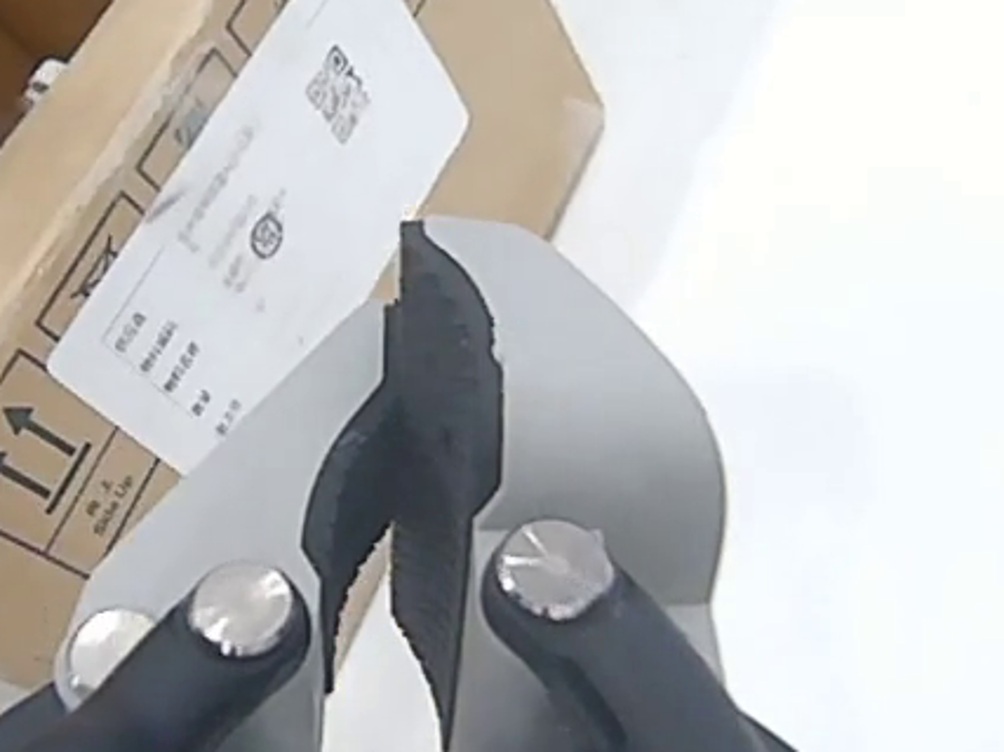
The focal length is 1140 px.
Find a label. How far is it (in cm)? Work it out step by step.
Position in the image: (332, 135)
Edge pixels: (131, 433), (415, 21)
Apparent size = sqrt((415 - 131)^2 + (433 - 21)^2) = 500 px
True size ≈ 12.5 cm
Distance = focal length * true size / apparent size = 1140 * 12.5 / 500 = 28.5 cm
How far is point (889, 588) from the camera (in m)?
0.268
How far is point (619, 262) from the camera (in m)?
0.349
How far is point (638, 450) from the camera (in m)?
0.085
